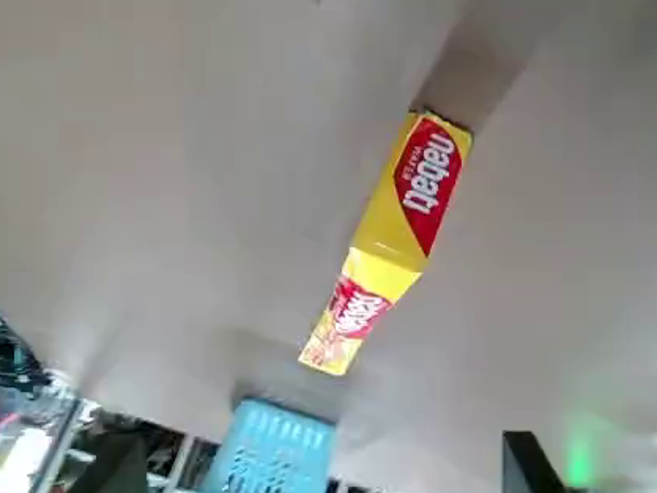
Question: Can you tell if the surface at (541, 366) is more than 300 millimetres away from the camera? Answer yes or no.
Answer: yes

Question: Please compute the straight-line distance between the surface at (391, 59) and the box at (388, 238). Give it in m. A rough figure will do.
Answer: 0.09

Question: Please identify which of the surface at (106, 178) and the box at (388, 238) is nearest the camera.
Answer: box at (388, 238)

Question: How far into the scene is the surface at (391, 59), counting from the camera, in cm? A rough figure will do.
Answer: 29

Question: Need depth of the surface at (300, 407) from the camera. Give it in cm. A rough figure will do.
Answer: 97

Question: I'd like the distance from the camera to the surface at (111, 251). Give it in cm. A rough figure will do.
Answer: 61

